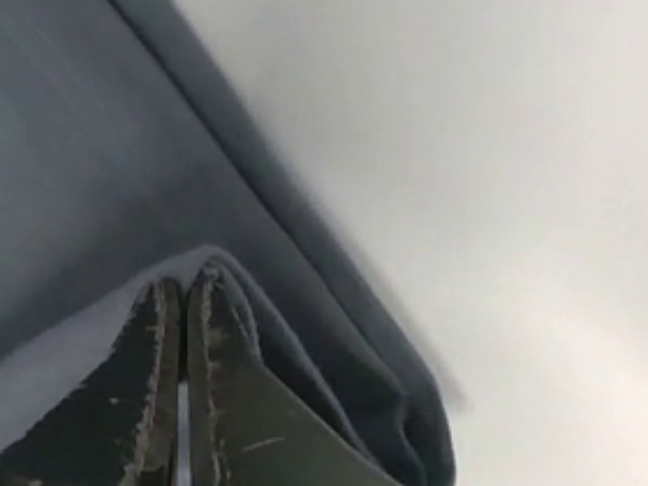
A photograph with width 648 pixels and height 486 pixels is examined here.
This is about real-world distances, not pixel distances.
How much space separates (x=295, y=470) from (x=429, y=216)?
9.1 centimetres

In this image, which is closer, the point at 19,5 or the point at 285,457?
the point at 285,457

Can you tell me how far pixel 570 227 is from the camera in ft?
0.523

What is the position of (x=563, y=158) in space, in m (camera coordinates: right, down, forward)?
(0.038, -0.013, 0.155)

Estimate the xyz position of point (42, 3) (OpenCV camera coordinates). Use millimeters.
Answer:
(-49, -42, 155)

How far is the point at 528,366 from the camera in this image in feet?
0.564

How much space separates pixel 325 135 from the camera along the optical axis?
0.528 feet

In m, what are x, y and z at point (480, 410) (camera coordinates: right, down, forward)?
(0.029, 0.032, 0.178)

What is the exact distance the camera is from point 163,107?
0.159 metres

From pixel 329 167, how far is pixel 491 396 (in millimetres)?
54

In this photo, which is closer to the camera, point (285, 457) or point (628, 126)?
point (285, 457)

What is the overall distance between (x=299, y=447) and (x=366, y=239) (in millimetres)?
87

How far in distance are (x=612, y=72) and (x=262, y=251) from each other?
0.063 metres

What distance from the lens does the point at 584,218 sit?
158 millimetres

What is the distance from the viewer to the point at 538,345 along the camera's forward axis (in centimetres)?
17.0

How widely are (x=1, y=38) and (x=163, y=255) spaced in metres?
0.049

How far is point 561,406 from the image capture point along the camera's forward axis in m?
0.174

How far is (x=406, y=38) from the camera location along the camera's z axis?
0.151 meters

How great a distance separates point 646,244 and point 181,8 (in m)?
0.087

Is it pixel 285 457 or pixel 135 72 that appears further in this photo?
pixel 135 72

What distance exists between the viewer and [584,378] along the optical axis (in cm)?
17.1
